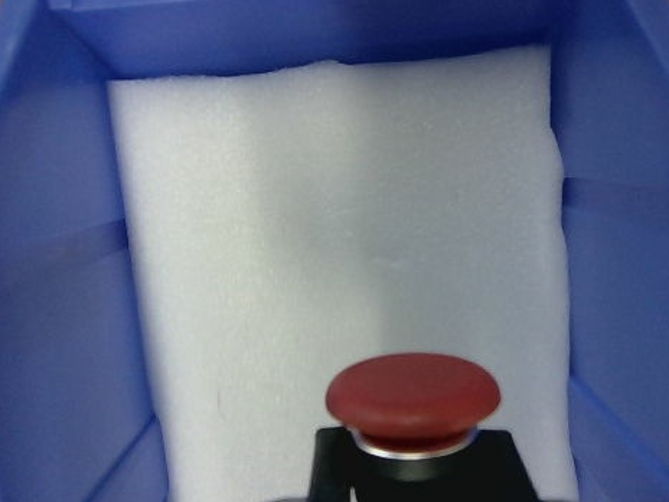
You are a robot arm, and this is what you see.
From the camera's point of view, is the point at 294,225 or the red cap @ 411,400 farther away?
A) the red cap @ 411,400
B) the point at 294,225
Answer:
B) the point at 294,225
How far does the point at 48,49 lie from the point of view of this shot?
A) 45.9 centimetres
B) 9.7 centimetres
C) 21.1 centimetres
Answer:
C) 21.1 centimetres
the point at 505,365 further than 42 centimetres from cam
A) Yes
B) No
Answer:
B) No
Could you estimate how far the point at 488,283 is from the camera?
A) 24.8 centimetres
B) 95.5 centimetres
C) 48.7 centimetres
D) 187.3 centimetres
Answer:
A) 24.8 centimetres
